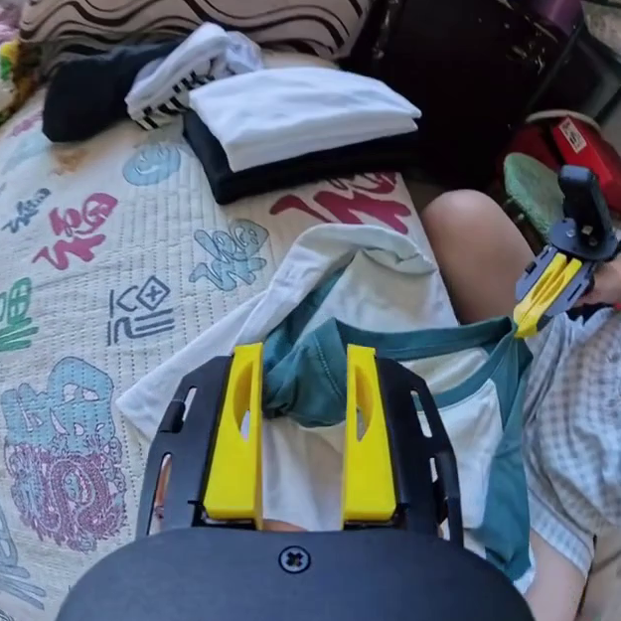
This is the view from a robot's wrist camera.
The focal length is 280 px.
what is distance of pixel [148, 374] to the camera 23.4 centimetres.
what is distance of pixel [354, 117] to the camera 30.2 centimetres.
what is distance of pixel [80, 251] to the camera 27.4 centimetres.
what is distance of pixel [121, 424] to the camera 21.3 centimetres.
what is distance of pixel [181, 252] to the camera 29.2 centimetres.
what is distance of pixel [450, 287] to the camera 39.8 centimetres.
